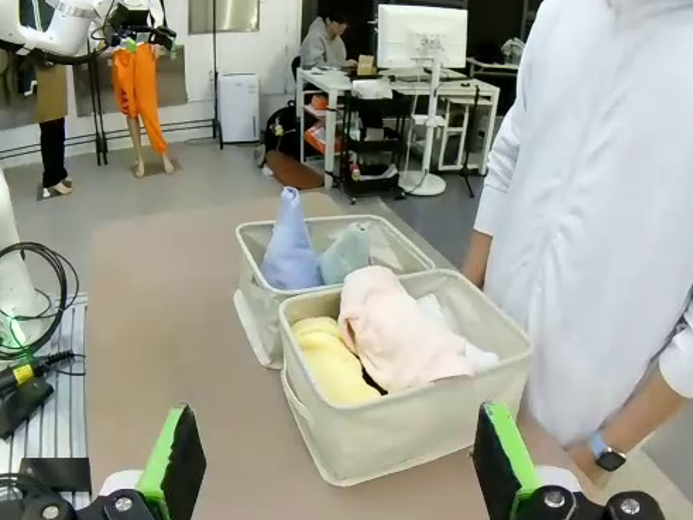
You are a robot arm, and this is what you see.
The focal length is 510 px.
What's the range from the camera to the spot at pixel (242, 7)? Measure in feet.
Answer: 13.2
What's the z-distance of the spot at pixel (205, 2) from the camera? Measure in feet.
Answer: 12.7
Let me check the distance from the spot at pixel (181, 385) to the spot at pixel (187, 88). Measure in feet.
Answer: 13.2
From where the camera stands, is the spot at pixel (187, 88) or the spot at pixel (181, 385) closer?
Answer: spot at pixel (181, 385)
